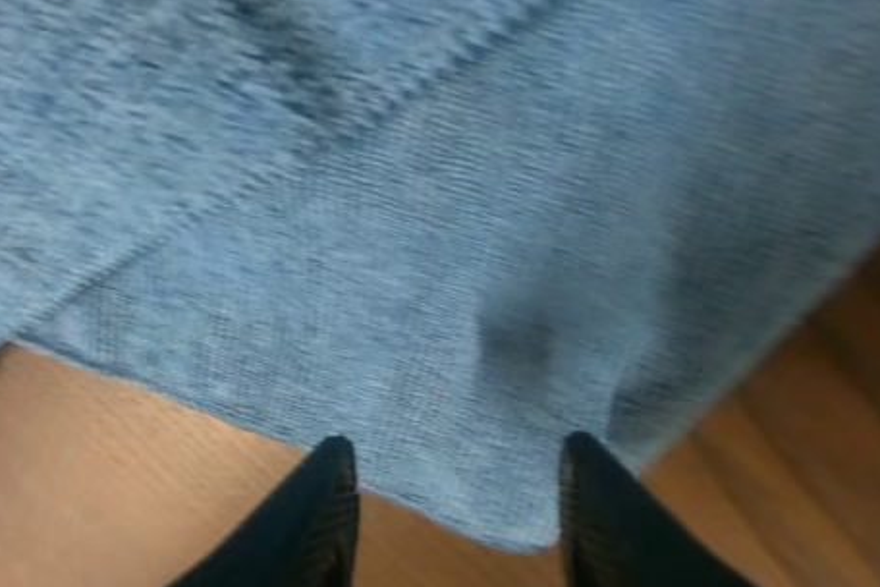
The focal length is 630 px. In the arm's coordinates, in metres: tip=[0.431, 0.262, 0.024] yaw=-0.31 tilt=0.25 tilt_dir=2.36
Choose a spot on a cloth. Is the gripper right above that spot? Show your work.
Cloth: at (413, 178)
Spot straight below the gripper: (487, 375)
Error right in the picture ~ -0.015 m
Error up in the picture ~ 0.039 m
Picture right, in the arm's axes = (cos(yaw), sin(yaw)) = (cos(-0.31), sin(-0.31)) = (0.952, -0.305)
Picture up, in the arm's axes = (-sin(yaw), cos(yaw)) = (0.305, 0.952)
Move = error right * picture right + error up * picture up = -0.015 * (0.952, -0.305) + 0.039 * (0.305, 0.952) = (-0.002, 0.042) m
Target = tip + move = (0.431, 0.262) + (-0.002, 0.042) = (0.429, 0.304) m
Length of the move = sqrt((-0.002)**2 + 0.042**2) = 0.042 m
Lined up (within 0.02 m)? 0.042 >= 0.02, so no
